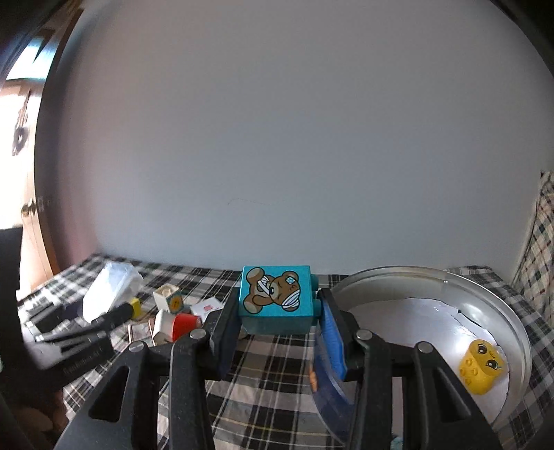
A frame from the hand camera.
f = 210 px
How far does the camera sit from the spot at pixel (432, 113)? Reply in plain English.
Seen from the camera, the spot at pixel (432, 113) lies at a depth of 26.7 cm.
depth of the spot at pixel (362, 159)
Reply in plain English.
The spot at pixel (362, 159) has a depth from the camera of 32.5 cm.
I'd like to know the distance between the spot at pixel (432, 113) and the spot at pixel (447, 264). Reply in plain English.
Measured point to point, the spot at pixel (432, 113) and the spot at pixel (447, 264) are 31.5 cm apart.
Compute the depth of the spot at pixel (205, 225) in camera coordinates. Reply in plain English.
The z-distance from the camera to the spot at pixel (205, 225) is 40.8 cm.
